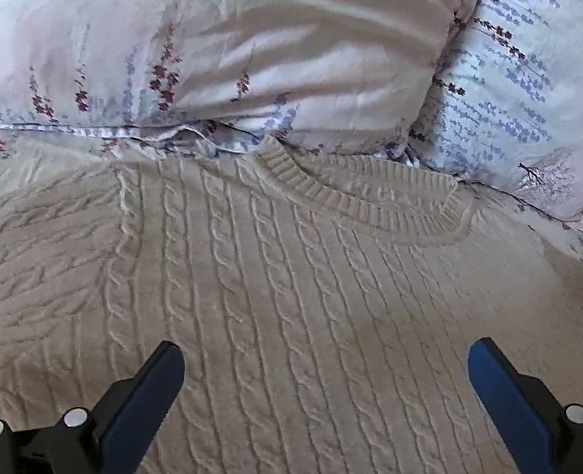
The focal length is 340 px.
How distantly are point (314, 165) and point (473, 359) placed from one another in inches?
8.20

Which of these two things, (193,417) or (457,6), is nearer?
(193,417)

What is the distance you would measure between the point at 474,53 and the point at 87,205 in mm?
371

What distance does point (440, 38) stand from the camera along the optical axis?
26.8cm

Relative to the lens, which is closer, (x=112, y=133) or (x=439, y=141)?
(x=112, y=133)

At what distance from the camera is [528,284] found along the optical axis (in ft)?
0.913

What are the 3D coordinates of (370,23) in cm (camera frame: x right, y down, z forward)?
(5.7, -16.7, 22.6)

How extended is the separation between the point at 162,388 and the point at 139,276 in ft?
0.277

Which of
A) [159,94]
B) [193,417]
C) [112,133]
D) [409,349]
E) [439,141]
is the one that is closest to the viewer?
[193,417]

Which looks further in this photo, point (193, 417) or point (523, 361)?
point (523, 361)

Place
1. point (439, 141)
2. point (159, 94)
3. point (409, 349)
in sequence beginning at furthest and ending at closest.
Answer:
1. point (439, 141)
2. point (159, 94)
3. point (409, 349)

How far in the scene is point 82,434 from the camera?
60mm

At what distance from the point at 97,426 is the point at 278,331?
0.382ft

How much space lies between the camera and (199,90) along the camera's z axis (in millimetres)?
224

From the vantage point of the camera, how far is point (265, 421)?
138 mm

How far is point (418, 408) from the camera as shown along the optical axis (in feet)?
0.534

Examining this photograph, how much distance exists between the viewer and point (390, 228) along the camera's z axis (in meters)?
0.262

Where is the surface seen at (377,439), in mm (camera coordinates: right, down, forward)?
(41, 100, 145)

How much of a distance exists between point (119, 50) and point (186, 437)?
0.744 feet

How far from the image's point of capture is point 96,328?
135mm

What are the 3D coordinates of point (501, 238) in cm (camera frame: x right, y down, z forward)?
(22.2, -0.1, 31.7)

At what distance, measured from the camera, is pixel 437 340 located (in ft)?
0.660

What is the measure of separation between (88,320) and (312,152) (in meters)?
0.219
